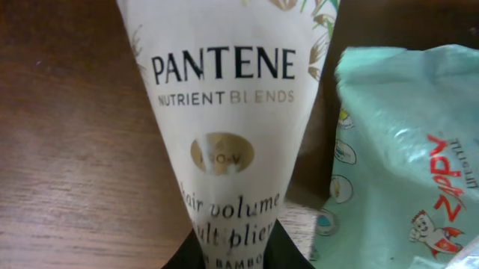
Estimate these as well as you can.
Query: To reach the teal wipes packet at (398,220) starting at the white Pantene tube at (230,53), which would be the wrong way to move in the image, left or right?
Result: Left
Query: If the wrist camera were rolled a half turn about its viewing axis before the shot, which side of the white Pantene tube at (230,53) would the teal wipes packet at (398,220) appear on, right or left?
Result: Left
